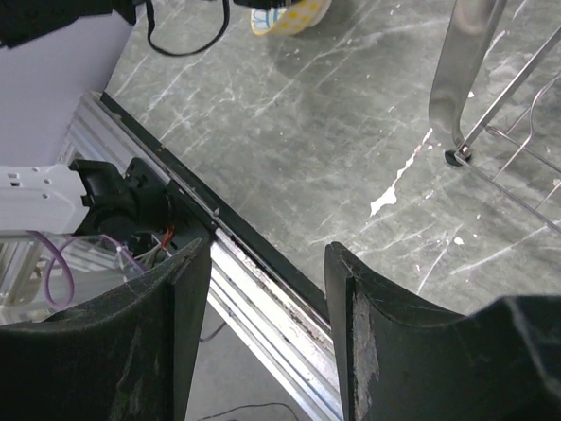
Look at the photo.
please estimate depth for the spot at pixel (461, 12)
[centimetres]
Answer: about 17.3 centimetres
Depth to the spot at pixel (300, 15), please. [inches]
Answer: about 15.7 inches
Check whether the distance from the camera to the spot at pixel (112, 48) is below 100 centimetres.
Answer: yes
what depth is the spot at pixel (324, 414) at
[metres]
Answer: about 0.416 metres
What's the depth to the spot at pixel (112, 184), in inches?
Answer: about 17.2 inches
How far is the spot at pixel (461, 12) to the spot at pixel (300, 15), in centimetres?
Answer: about 26.4 centimetres
